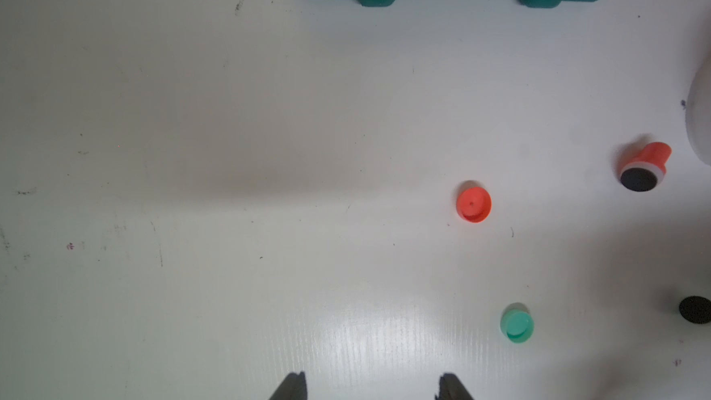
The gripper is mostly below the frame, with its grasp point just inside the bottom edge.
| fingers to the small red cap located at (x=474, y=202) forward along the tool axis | 14 cm. |
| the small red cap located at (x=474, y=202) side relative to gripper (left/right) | Right. |
